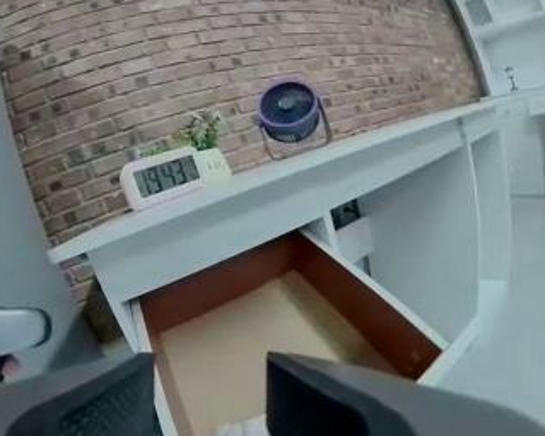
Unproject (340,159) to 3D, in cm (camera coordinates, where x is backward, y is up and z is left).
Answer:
(-38.6, 8.5, -10.2)

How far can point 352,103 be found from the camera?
1.156 m

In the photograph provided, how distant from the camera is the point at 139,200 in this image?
1.132ft

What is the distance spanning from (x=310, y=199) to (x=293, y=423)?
1.000 feet

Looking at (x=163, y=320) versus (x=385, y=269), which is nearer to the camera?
(x=163, y=320)

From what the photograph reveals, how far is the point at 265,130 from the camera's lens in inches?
24.88

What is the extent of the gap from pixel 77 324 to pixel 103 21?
0.991m

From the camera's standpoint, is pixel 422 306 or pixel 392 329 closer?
pixel 392 329

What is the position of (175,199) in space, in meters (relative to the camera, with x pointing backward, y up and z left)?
(-0.381, 0.031, 0.150)

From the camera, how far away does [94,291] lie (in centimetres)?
66.7

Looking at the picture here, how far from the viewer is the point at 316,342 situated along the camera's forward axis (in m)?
0.364

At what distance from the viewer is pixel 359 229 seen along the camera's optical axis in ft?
3.231

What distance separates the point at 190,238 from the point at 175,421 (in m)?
0.199

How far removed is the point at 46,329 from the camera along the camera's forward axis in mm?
110

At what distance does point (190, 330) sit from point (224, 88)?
0.804m

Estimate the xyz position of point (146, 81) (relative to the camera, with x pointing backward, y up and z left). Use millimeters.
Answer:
(-720, 458, 391)

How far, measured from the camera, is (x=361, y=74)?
118.8cm

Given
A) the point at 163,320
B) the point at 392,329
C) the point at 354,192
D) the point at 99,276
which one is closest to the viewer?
the point at 99,276

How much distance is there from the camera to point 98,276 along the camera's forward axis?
0.241 meters

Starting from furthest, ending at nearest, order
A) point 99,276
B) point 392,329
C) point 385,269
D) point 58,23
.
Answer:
1. point 385,269
2. point 58,23
3. point 392,329
4. point 99,276

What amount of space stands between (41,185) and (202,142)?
1.733 feet

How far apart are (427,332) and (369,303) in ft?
0.274

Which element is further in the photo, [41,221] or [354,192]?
[41,221]
